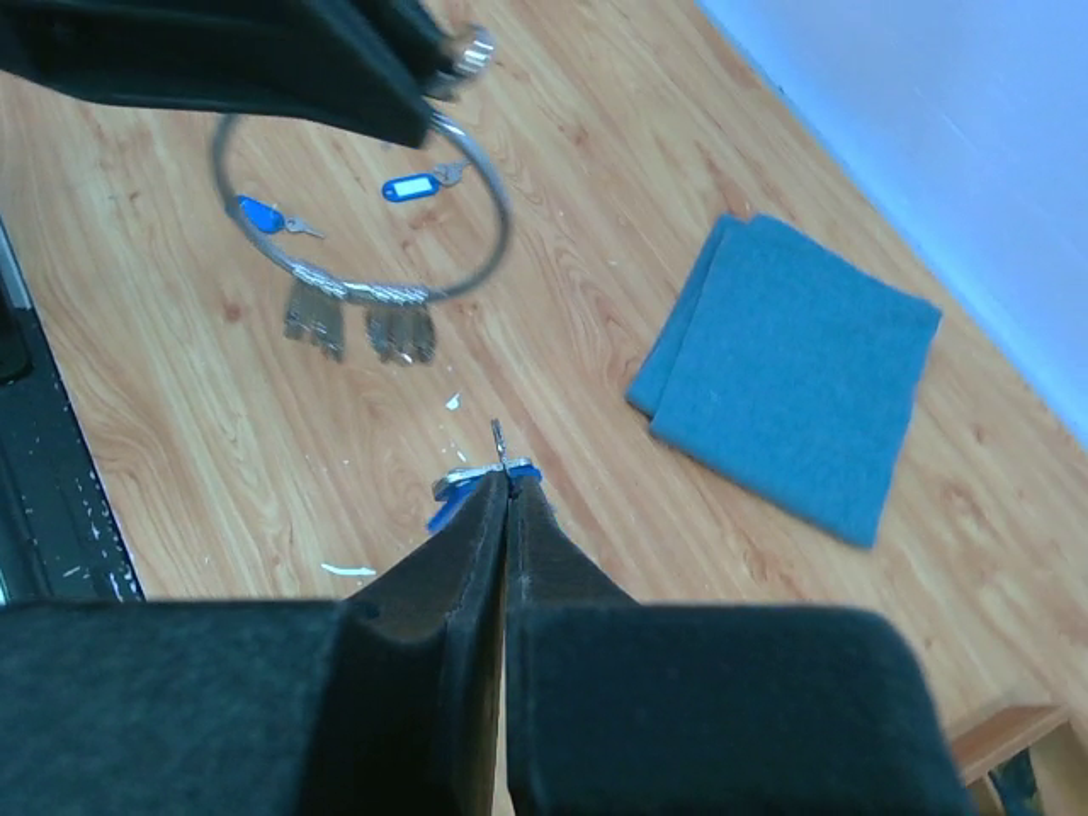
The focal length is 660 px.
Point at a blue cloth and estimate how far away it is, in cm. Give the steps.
Pixel: (779, 374)
Edges: (673, 308), (905, 430)
Size in the image = √((905 - 673)² + (430 - 308)²) = 262 px
True size ≈ 20.8 cm
Depth = focal length · true size / size in the image = 660 · 20.8 / 262 = 52.4 cm
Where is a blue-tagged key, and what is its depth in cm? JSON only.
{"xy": [262, 213], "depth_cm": 51.6}
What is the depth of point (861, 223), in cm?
64.7
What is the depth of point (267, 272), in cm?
50.1
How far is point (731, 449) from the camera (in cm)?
49.3
